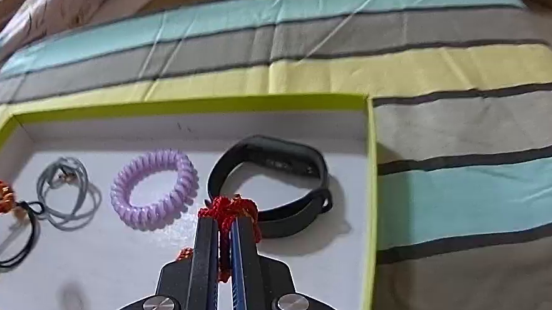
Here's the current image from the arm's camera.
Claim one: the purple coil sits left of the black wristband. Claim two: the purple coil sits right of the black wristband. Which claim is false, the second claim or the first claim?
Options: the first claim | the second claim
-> the second claim
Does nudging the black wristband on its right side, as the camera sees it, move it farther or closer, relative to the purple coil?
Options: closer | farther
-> closer
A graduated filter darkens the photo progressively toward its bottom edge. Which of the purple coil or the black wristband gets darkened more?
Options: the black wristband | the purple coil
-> the purple coil
